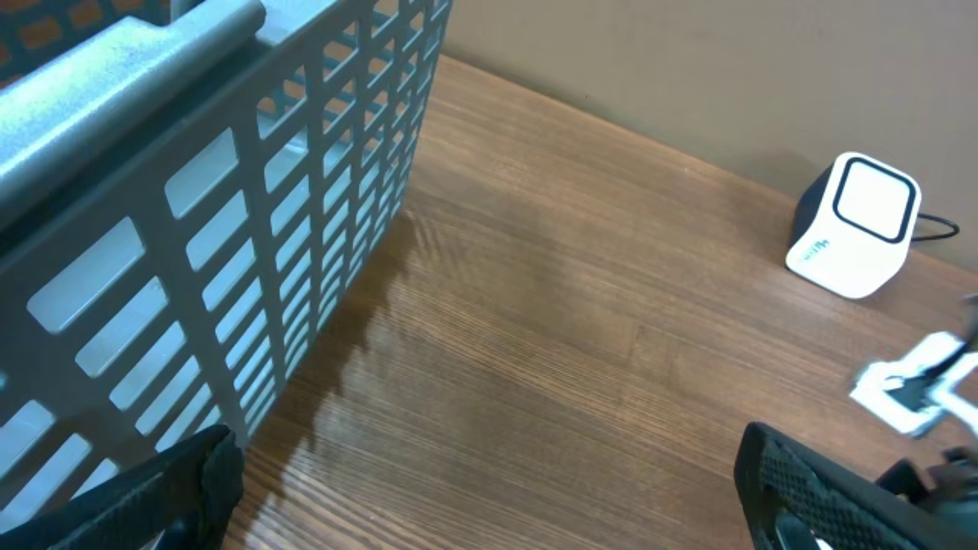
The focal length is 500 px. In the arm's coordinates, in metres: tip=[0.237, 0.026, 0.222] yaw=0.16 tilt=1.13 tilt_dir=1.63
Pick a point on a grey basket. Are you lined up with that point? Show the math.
Grey basket: pixel (211, 226)
Going straight down, the gripper lands: below the picture
Offset right in the picture ~ -0.074 m
Offset up in the picture ~ 0.063 m
Picture right, in the arm's axes = (cos(yaw), sin(yaw)) = (cos(0.16), sin(0.16)) = (0.987, 0.159)
Picture up, in the arm's axes = (-sin(yaw), cos(yaw)) = (-0.159, 0.987)
Move = offset right * picture right + offset up * picture up = -0.074 * (0.987, 0.159) + 0.063 * (-0.159, 0.987) = (-0.083, 0.050) m
New position = tip + move = (0.237, 0.026) + (-0.083, 0.050) = (0.154, 0.076) m
Distance to move = sqrt((-0.083)**2 + 0.050**2) = 0.097 m
Lined up (within 0.02 m)? 0.097 >= 0.02, so no
